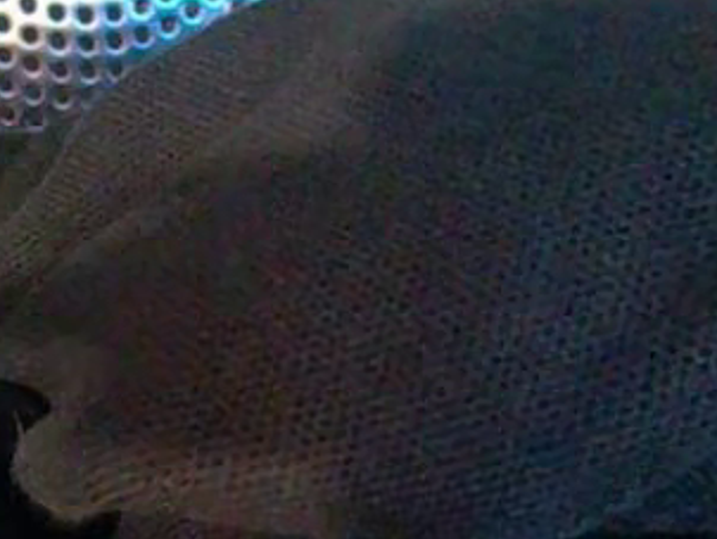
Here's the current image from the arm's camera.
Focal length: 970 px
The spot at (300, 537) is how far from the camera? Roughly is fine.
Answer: 6 centimetres
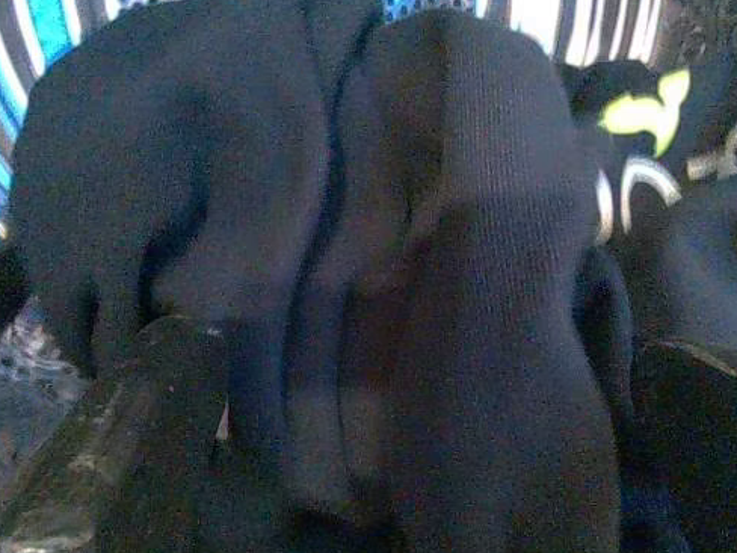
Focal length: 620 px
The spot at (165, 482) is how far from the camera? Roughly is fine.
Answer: 7 centimetres
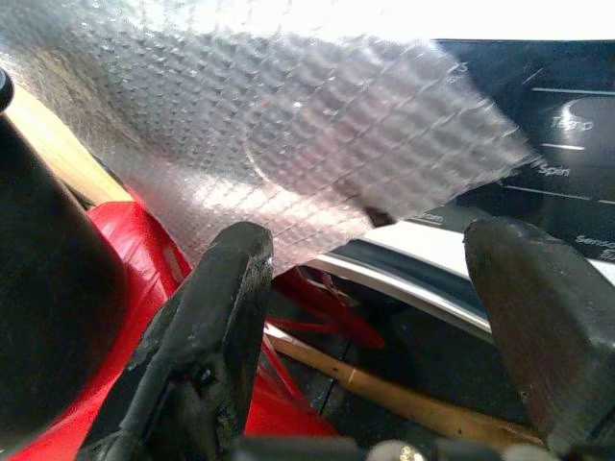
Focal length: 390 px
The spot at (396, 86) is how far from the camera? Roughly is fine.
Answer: 10 centimetres
